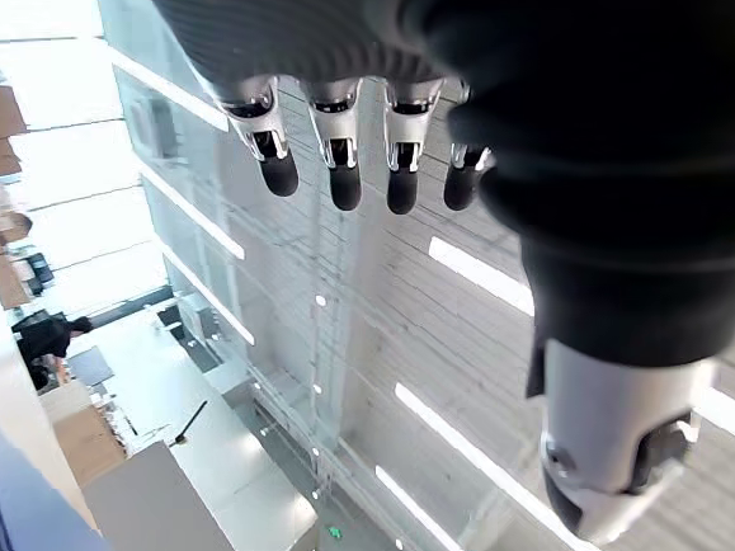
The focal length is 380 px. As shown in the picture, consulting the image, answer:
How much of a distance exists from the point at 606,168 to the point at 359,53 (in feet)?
0.15

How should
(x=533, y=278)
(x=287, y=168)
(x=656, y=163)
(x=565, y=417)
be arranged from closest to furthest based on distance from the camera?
(x=656, y=163)
(x=533, y=278)
(x=565, y=417)
(x=287, y=168)

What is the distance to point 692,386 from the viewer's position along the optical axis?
0.198ft

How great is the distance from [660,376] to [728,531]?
2.89 meters

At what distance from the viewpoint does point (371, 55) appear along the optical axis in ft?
0.23

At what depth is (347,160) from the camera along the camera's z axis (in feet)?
0.57

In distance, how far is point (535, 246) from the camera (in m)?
0.06

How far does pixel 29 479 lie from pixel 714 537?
296.0 cm

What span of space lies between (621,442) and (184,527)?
1268 mm

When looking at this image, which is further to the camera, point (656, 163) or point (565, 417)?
point (565, 417)

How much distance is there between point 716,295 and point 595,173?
0.088 ft

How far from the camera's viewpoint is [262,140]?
5.60 inches

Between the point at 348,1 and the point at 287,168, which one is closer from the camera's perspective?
the point at 348,1

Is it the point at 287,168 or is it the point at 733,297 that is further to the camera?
the point at 287,168

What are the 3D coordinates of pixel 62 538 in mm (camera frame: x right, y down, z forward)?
(-129, 111, 169)

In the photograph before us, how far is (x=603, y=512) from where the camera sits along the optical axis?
92 millimetres

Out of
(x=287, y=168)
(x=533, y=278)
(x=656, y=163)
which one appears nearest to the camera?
(x=656, y=163)

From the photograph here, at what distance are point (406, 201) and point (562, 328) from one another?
13.4cm

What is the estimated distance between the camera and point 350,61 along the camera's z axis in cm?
7.1

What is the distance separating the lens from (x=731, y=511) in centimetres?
183.4

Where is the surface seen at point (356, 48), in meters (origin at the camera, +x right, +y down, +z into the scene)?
(-0.002, -0.039, 0.066)

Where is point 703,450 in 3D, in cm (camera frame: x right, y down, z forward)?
(166.3, 86.3, 182.2)

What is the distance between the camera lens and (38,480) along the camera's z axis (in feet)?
0.60
